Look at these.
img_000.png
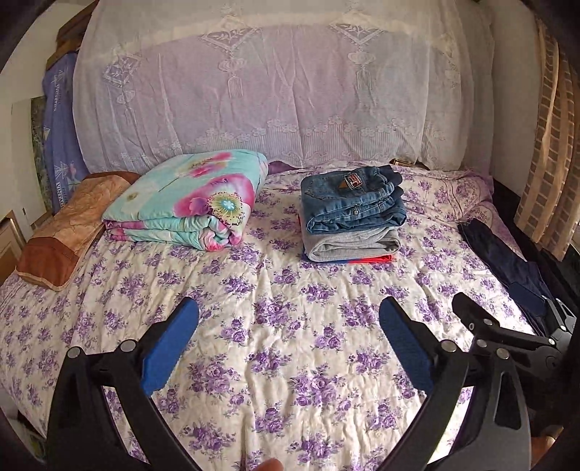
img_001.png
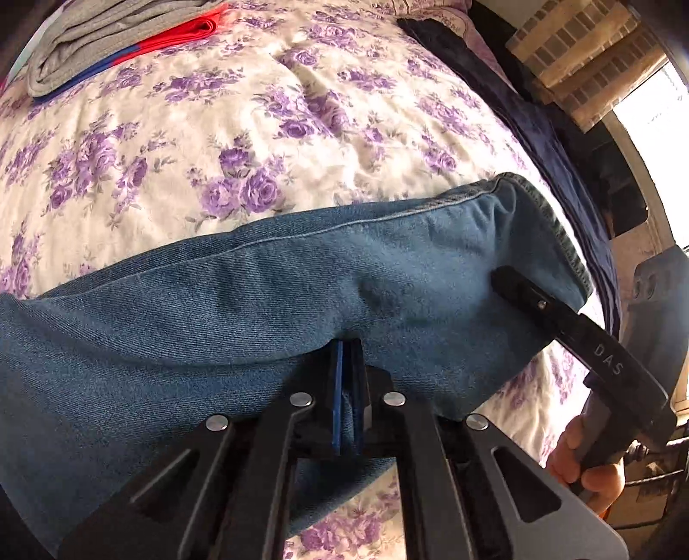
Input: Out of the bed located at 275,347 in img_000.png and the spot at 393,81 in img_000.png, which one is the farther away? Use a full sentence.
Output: Looking at the bed located at 275,347 in img_000.png and the spot at 393,81 in img_000.png, the one further back is the spot at 393,81 in img_000.png.
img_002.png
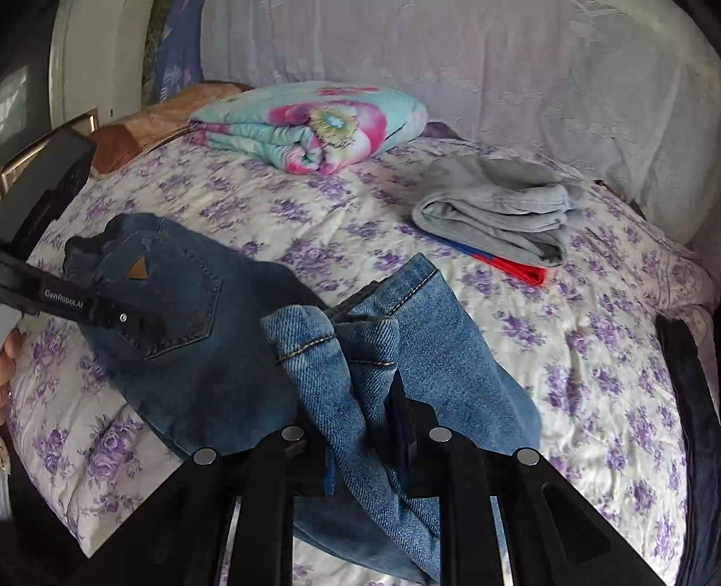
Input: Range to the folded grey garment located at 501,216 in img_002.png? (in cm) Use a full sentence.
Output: The folded grey garment located at 501,216 in img_002.png is at a depth of 33.2 centimetres.
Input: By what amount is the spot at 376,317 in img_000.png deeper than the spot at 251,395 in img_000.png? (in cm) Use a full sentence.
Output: Along the depth axis, the spot at 376,317 in img_000.png lies beyond the spot at 251,395 in img_000.png by 11.5 centimetres.
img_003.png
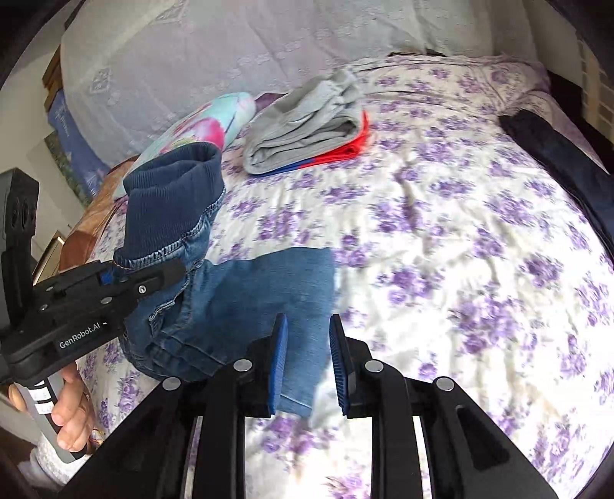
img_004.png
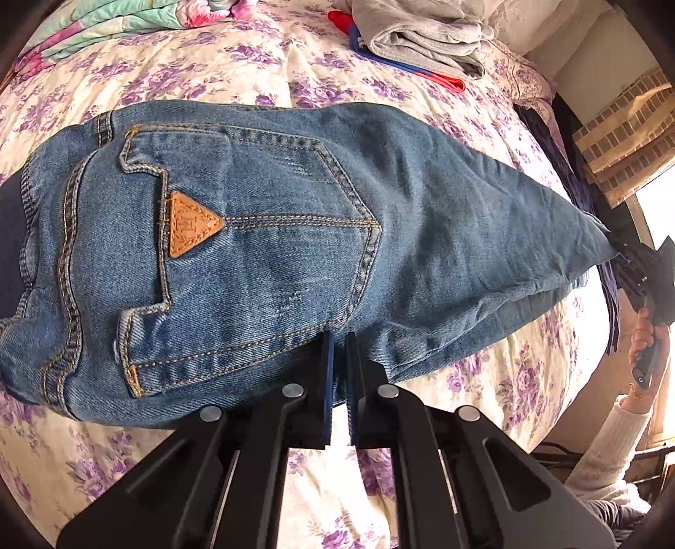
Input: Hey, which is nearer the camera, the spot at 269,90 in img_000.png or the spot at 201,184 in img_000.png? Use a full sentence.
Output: Of the spot at 269,90 in img_000.png and the spot at 201,184 in img_000.png, the lower depth value goes to the spot at 201,184 in img_000.png.
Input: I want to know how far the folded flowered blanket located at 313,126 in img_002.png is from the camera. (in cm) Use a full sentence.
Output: The range from the camera to the folded flowered blanket located at 313,126 in img_002.png is 40.1 centimetres.
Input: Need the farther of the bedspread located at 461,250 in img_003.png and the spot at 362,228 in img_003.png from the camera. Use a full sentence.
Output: Of the bedspread located at 461,250 in img_003.png and the spot at 362,228 in img_003.png, the one farther from the camera is the spot at 362,228 in img_003.png.
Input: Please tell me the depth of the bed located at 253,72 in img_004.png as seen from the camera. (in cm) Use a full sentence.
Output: Seen from the camera, the bed located at 253,72 in img_004.png lies at a depth of 16.2 centimetres.
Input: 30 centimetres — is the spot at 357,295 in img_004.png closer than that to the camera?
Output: yep
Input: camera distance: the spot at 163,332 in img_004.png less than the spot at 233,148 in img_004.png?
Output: yep
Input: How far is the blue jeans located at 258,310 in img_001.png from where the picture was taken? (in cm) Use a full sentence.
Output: The distance from the camera to the blue jeans located at 258,310 in img_001.png is 8.8 centimetres.
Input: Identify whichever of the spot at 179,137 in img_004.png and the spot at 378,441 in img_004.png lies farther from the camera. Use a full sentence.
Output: When the spot at 179,137 in img_004.png and the spot at 378,441 in img_004.png are compared by camera distance, the farther is the spot at 179,137 in img_004.png.
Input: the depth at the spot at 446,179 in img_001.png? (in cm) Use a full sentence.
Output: The spot at 446,179 in img_001.png is at a depth of 18.4 centimetres.
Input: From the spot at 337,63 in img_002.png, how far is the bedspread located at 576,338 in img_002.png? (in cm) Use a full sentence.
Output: distance from the spot at 337,63 in img_002.png to the bedspread located at 576,338 in img_002.png is roughly 88.8 centimetres
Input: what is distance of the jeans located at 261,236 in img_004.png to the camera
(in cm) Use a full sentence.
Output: The jeans located at 261,236 in img_004.png is at a depth of 9.9 centimetres.
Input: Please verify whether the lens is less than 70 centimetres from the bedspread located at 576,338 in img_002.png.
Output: yep
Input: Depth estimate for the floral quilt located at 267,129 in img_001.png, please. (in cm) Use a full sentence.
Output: The floral quilt located at 267,129 in img_001.png sits 13.5 centimetres from the camera.
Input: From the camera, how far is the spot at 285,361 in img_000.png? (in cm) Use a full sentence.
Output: In camera coordinates, the spot at 285,361 in img_000.png has a depth of 30.6 centimetres.
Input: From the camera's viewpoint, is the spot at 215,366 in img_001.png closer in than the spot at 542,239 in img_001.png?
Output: yep
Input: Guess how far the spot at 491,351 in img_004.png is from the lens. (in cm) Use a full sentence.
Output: The depth of the spot at 491,351 in img_004.png is 17.3 centimetres.
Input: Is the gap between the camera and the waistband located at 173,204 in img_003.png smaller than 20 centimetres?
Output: yep
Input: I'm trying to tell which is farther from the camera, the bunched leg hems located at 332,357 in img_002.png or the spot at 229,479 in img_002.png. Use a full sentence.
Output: Checking the bunched leg hems located at 332,357 in img_002.png against the spot at 229,479 in img_002.png, the farther from the camera turns out to be the bunched leg hems located at 332,357 in img_002.png.
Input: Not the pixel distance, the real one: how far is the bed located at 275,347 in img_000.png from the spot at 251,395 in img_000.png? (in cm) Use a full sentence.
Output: From the bed located at 275,347 in img_000.png to the spot at 251,395 in img_000.png it is 9.2 centimetres.
